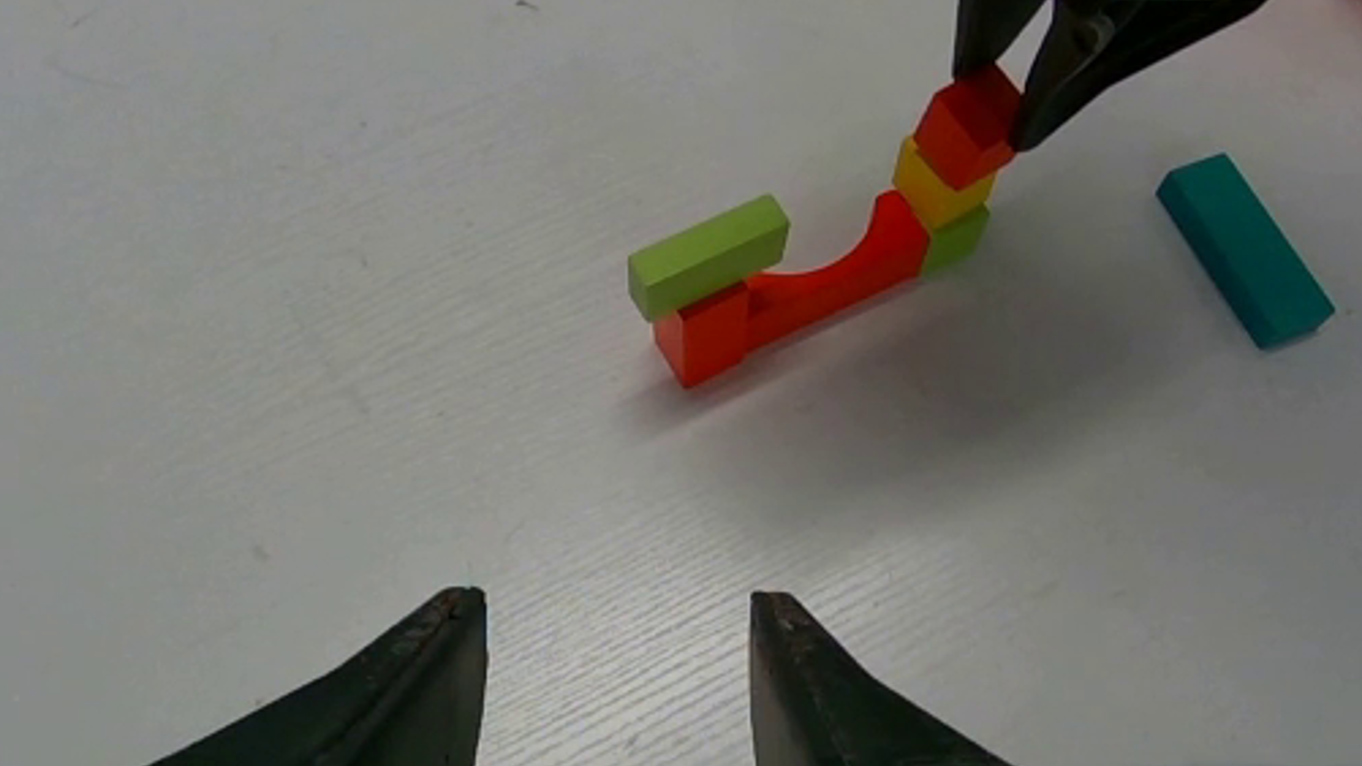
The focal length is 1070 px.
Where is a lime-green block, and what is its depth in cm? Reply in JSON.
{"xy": [735, 245], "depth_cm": 32.4}
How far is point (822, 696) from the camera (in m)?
0.100
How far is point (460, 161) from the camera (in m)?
0.427
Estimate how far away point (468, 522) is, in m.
0.371
